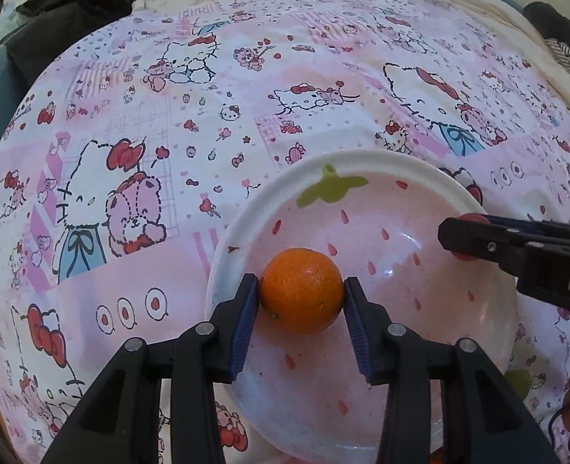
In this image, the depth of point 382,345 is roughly 7.2 cm.
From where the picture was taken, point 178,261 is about 12.8 cm away.
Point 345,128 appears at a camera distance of 17.1 cm.
